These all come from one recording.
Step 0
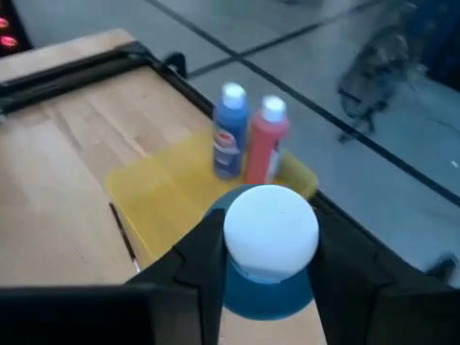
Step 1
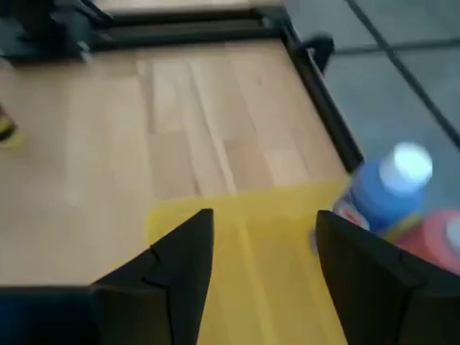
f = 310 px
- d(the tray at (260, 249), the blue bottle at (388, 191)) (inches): 6.2
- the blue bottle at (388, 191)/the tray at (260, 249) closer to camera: blue bottle
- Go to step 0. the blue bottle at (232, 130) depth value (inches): 17.2
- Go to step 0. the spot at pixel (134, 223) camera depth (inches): 18.1
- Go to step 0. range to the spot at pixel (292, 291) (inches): 4.0
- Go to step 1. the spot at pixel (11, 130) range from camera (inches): 14.3
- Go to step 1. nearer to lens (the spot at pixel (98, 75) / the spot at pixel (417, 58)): spot at pixel (98, 75)
